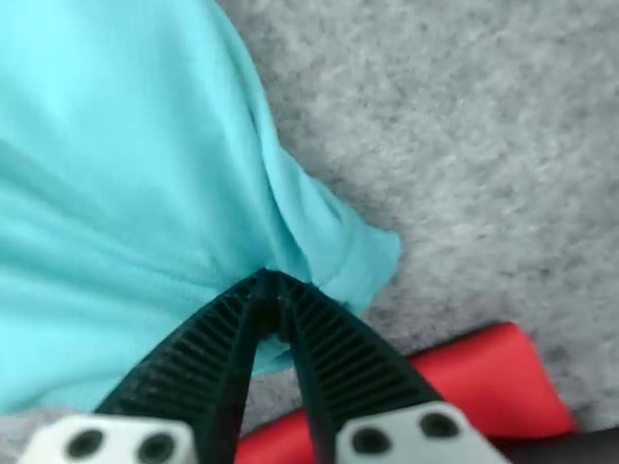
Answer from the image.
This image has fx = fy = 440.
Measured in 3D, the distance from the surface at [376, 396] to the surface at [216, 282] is 64 mm.
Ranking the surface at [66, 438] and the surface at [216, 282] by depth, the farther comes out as the surface at [216, 282].
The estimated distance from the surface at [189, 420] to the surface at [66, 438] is 20 mm.
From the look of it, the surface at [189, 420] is 81 mm from the camera.
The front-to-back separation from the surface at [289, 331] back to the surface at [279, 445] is 37 mm.
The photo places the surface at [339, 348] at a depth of 98 mm.
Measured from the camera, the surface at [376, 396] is 85 mm away.
